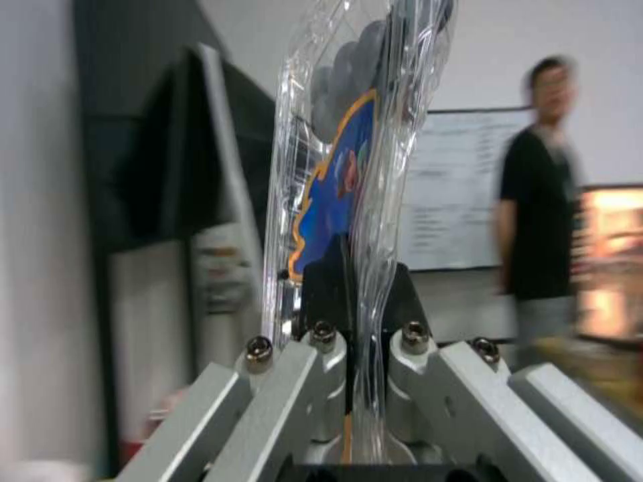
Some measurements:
(1) Let me know the depth of the spot at pixel <591, 105>.
Solution: 228.8 centimeters
(2) Could you tell me how far apart the spot at pixel <39, 100> and the spot at pixel <21, 367> really are?
Solution: 39.3 centimeters
(3) For the log: distance between the spot at pixel <312, 146> and the spot at pixel <421, 351>?
Solution: 9.7 centimeters
(4) Estimate the distance between the camera and the spot at pixel <46, 194>.
Solution: 65.4 centimeters
(5) Let me know the depth of the spot at pixel <312, 146>.
Solution: 16.2 centimeters
